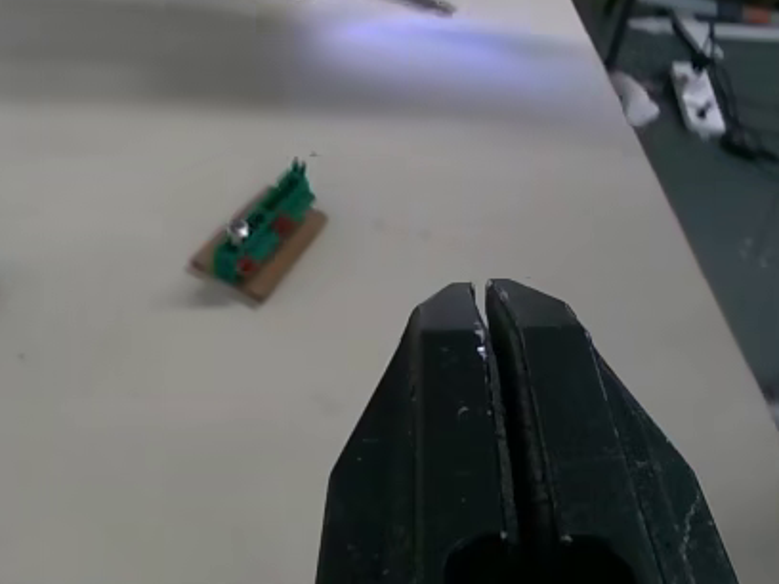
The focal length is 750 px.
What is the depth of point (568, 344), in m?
0.076
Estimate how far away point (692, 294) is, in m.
0.282
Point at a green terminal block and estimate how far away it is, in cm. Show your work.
Location: (258, 233)
Endpoints: (215, 276), (307, 184)
Span in pixels = sqrt((307 - 215)**2 + (276 - 184)**2) = 130 px
Actual span ~ 4.3 cm
Depth = focal length * actual span / span in pixels = 750 * 4.3 / 130 = 24.8 cm
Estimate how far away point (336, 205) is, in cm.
27.4
